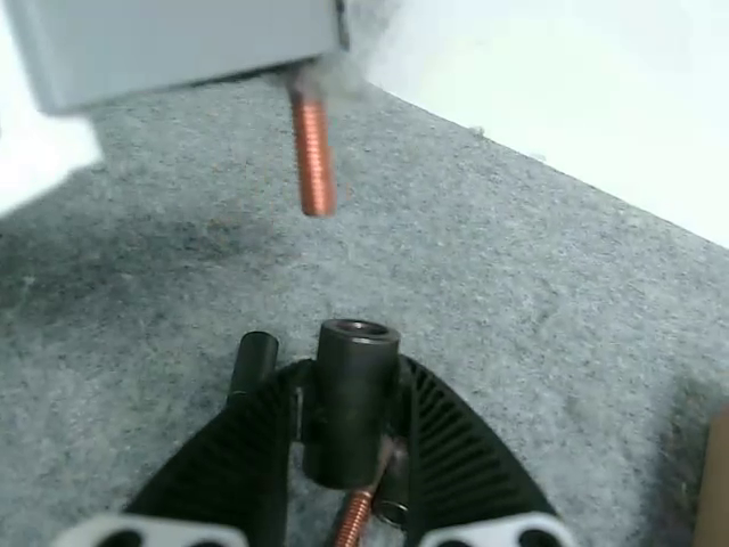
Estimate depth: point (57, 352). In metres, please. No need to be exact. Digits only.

0.22

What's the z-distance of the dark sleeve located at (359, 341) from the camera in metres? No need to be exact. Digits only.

0.12

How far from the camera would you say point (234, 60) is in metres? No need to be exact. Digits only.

0.08

